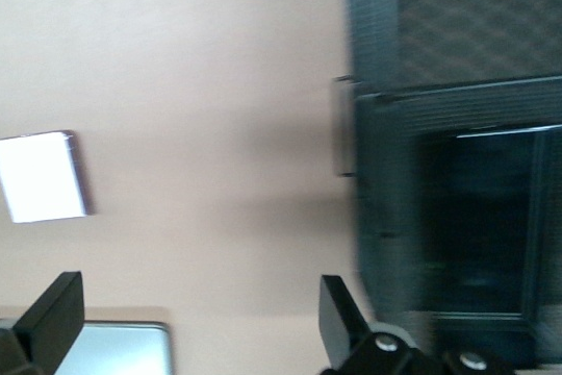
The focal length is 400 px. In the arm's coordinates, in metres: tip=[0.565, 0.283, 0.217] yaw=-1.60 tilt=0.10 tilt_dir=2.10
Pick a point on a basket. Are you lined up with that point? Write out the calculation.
Basket: at (458, 43)
Going straight down, the gripper lands at: (237, 162)
Error right in the picture ≈ 0.191 m
Error up in the picture ≈ 0.108 m
Picture right, in the arm's axes = (cos(yaw), sin(yaw)) = (cos(-1.60), sin(-1.60)) = (-0.029, -1.000)
Picture up, in the arm's axes = (-sin(yaw), cos(yaw)) = (1.000, -0.029)
Move = error right × picture right + error up × picture up = 0.191 × (-0.029, -1.000) + 0.108 × (1.000, -0.029) = (0.102, -0.194) m
Goal = tip + move = (0.565, 0.283) + (0.102, -0.194) = (0.667, 0.089) m
Length of the move = √(0.102² + (-0.194)²) = 0.219 m
Lined up (within 0.02 m)? 0.219 ≥ 0.02, so no
